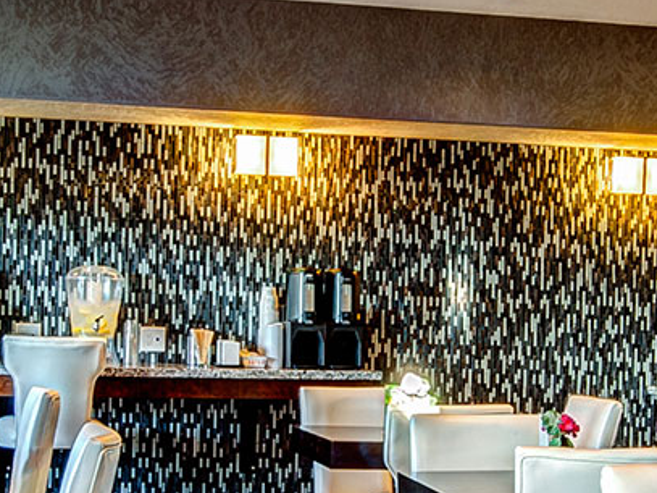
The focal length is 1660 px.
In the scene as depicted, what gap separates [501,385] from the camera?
8204 millimetres

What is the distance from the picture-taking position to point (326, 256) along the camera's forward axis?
7.99 m

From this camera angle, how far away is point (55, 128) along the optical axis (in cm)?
769

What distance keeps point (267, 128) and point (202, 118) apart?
400mm

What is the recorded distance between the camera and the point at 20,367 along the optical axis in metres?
6.50

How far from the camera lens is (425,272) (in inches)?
320

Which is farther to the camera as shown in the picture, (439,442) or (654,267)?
(654,267)

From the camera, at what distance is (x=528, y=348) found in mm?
8231

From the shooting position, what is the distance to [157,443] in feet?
25.3

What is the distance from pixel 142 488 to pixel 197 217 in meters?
1.29

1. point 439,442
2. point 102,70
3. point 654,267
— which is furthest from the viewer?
point 654,267

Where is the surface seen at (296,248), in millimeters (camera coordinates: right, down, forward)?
(-148, 11, 7958)

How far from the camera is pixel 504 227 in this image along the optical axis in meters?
8.22

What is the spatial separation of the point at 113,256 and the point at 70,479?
4514mm

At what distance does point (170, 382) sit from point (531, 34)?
7.37ft

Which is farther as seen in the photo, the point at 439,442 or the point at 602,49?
the point at 602,49

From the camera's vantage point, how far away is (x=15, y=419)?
21.1ft

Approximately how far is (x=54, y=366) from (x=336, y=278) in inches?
65.3

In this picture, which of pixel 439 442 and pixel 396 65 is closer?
pixel 439 442

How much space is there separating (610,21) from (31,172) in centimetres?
273

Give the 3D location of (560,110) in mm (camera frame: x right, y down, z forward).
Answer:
(1060, -612, 7544)

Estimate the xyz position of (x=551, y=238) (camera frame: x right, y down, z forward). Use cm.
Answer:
(112, -4, 827)

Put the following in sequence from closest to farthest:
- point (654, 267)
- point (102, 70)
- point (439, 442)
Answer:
point (439, 442)
point (102, 70)
point (654, 267)
